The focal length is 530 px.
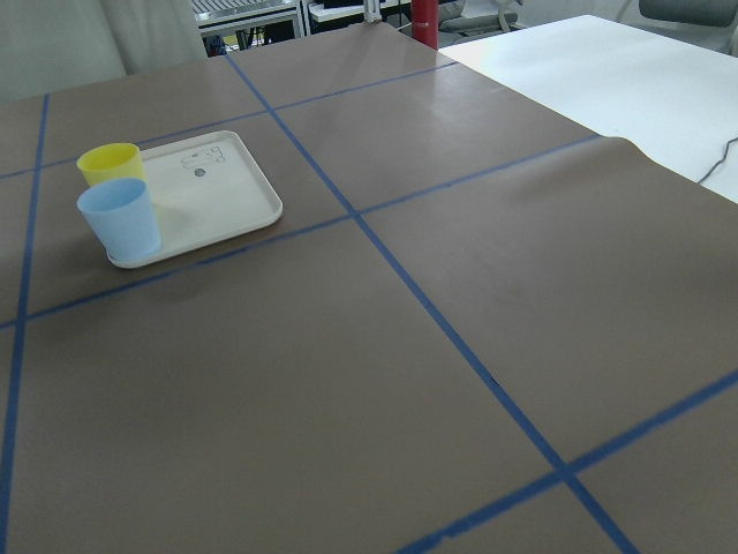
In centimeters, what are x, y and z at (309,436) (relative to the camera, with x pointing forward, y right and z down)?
(43.6, -5.0, 13.2)

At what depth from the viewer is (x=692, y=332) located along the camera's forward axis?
48.3cm

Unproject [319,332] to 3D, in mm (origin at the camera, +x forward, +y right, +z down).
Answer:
(526, -50, 57)

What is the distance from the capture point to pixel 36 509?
406mm

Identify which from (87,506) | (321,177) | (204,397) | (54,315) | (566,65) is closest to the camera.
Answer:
(87,506)

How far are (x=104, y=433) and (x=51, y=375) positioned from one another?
0.107 meters

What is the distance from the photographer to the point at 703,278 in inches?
21.08

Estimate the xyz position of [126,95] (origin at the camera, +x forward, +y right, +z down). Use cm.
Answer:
(110.7, -50.7, -37.4)

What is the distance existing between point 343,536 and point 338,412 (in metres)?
0.104

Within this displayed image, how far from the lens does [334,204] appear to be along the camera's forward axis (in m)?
0.708

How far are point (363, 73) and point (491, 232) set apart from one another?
0.601 meters

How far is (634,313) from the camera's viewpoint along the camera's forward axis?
0.508 metres

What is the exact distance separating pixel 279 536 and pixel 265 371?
0.510 ft

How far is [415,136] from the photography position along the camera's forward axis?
84.1 centimetres

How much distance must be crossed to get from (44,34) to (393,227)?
4.912 ft

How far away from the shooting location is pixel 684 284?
0.531m

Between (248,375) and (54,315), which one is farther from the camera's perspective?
(54,315)

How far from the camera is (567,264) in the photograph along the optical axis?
571mm

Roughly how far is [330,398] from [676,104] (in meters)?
1.010

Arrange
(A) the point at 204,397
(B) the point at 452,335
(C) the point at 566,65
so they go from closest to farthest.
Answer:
(A) the point at 204,397 → (B) the point at 452,335 → (C) the point at 566,65

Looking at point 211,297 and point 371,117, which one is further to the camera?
point 371,117

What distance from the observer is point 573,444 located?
0.408m
